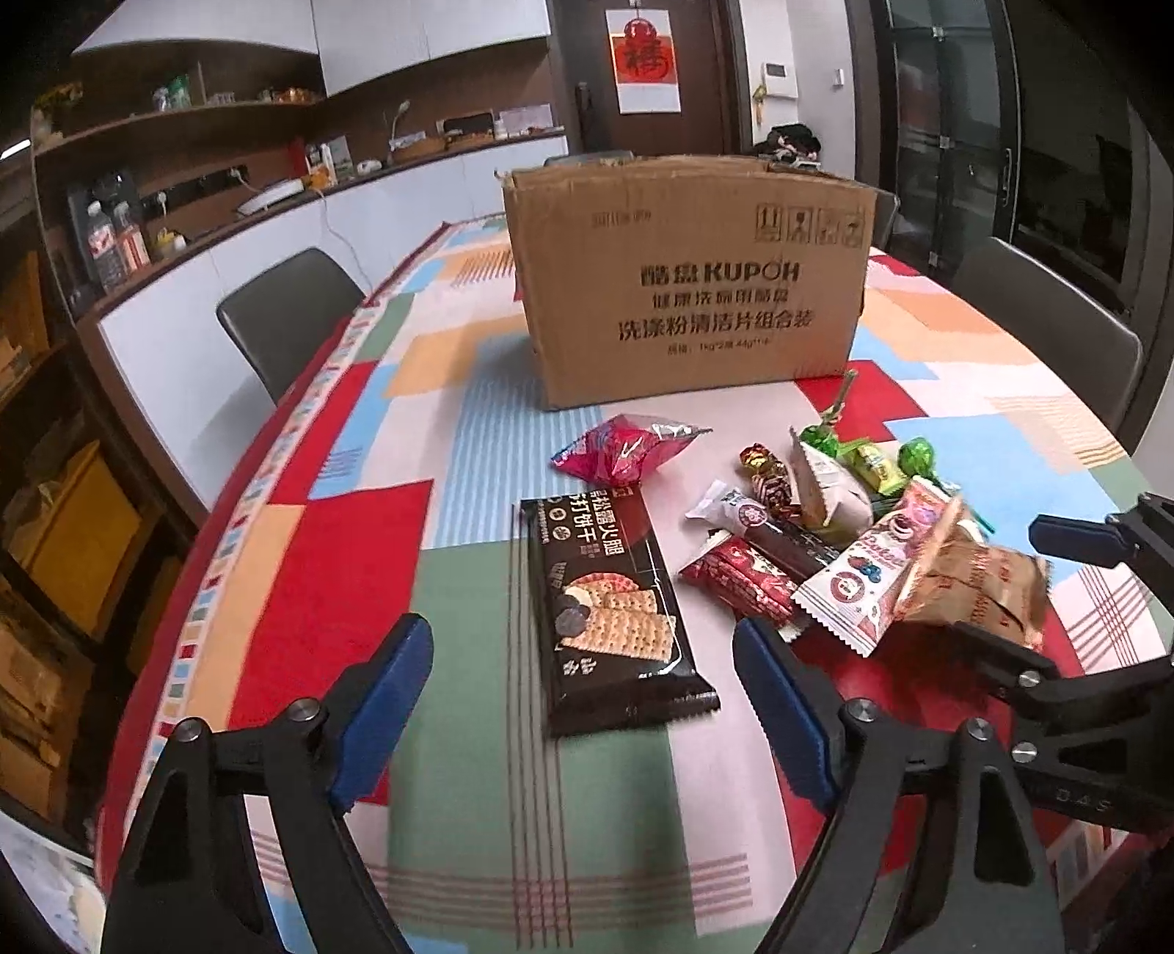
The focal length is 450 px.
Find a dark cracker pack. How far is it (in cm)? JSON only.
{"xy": [617, 657], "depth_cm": 15.8}
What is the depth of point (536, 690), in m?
0.169
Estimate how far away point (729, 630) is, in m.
0.176
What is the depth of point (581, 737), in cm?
15.3
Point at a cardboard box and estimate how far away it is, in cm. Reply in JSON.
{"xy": [674, 273], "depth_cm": 23.1}
